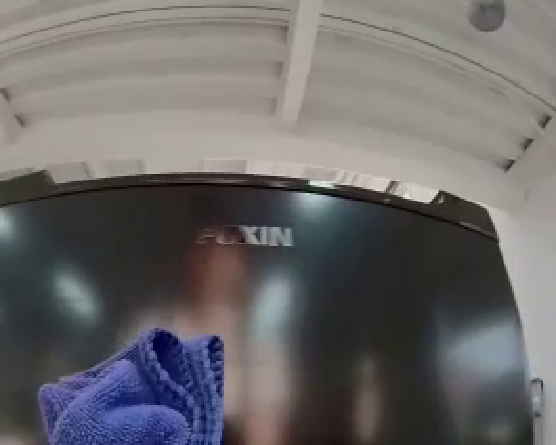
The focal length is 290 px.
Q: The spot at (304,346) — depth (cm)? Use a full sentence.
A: In camera coordinates, the spot at (304,346) has a depth of 12.9 centimeters.
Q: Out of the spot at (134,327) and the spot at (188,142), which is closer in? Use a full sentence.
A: Of the spot at (134,327) and the spot at (188,142), nearest the camera position is the spot at (134,327).
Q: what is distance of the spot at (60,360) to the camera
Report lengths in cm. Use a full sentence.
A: In camera coordinates, the spot at (60,360) has a depth of 10.0 centimeters.
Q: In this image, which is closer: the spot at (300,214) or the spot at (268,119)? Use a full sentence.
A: Between the spot at (300,214) and the spot at (268,119), the lens is nearest to the spot at (300,214).
